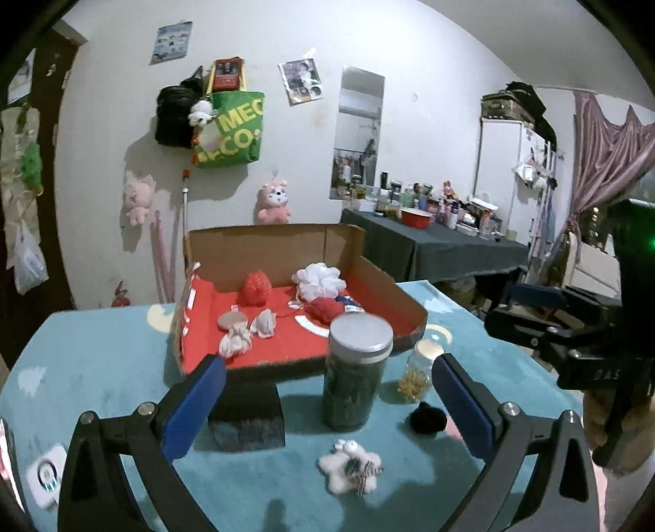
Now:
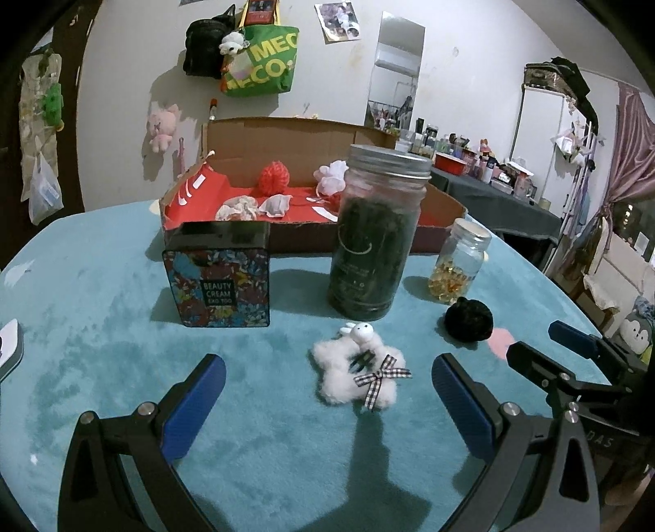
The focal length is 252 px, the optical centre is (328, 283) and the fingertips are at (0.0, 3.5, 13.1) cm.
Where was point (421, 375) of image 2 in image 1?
[392, 468]
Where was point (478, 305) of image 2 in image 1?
[434, 410]
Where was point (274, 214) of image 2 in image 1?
[265, 334]
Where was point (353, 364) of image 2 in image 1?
[347, 469]
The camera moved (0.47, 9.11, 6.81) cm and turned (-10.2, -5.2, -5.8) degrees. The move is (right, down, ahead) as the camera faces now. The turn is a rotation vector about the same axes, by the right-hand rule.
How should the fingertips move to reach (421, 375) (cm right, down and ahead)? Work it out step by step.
Same point in image 1: (392, 468)
Lens distortion: too large to triangulate
Estimated depth ≈ 15.4 cm
Right of the camera ≈ 6.3 cm
Down from the camera ≈ 6.2 cm
Offset = (right, down, depth) − fingertips = (6.3, 6.2, 15.4) − (0.0, 3.5, 13.1) = (6.3, 2.7, 2.3) cm
Between the fingers? no
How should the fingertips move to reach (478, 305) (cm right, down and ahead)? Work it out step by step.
Same point in image 1: (434, 410)
Lens distortion: too large to triangulate
Estimated depth ≈ 17.5 cm
Right of the camera ≈ 12.0 cm
Down from the camera ≈ 1.7 cm
Offset = (right, down, depth) − fingertips = (12.0, 1.7, 17.5) − (0.0, 3.5, 13.1) = (12.0, -1.8, 4.4) cm
Between the fingers? no
